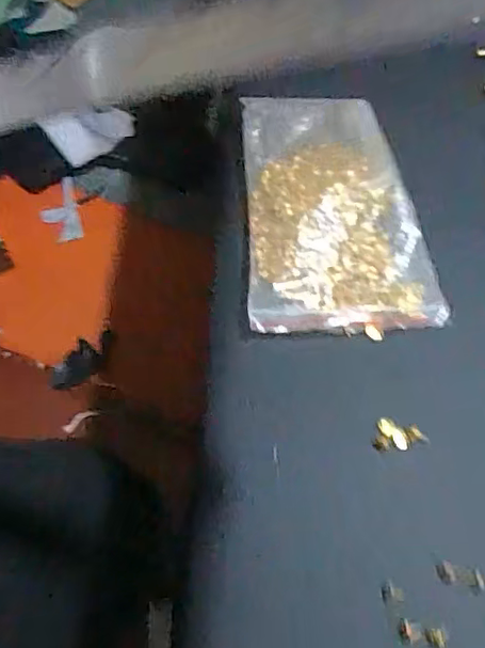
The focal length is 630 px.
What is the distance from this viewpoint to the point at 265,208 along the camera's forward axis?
50.6 centimetres

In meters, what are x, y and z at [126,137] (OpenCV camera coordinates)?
(-0.195, -0.312, 1.033)

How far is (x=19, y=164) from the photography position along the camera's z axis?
97.8cm

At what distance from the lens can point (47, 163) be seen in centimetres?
98.6

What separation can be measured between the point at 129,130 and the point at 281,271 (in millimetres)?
678

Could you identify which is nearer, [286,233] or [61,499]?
[286,233]

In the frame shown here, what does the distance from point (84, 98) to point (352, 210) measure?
0.705 metres

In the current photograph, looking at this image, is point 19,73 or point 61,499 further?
point 19,73

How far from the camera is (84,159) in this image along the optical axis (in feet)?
3.280

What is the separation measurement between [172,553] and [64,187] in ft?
1.924

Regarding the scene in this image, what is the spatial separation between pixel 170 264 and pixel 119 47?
1.235ft

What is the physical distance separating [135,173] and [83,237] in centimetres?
13.7

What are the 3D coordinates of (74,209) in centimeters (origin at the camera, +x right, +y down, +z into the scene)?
(-27.1, -18.4, 99.2)

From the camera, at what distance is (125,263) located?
3.302ft

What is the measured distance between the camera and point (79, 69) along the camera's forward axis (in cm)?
102.5

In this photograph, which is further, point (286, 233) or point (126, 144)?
point (126, 144)

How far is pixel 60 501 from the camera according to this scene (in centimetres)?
69.1

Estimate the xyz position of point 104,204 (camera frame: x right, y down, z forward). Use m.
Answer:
(-0.223, -0.194, 1.004)

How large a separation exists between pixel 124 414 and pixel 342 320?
51.5cm

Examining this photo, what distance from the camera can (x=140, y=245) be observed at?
1005 mm

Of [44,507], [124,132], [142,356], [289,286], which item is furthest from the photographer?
[124,132]

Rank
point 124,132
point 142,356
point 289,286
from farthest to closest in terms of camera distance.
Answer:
point 124,132 > point 142,356 > point 289,286
